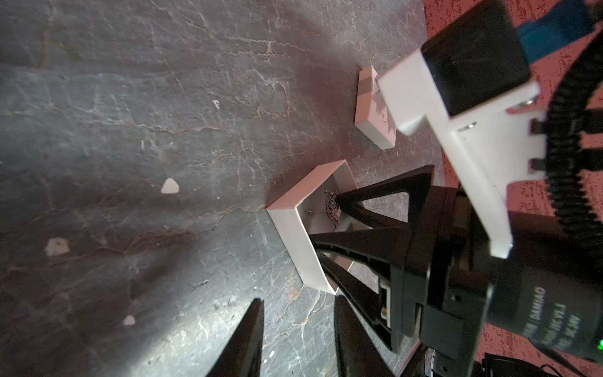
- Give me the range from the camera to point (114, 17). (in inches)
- about 4.3 in
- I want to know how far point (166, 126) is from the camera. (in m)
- about 0.121 m
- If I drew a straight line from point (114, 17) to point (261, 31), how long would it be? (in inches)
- about 3.9 in
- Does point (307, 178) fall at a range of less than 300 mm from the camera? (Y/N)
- Y
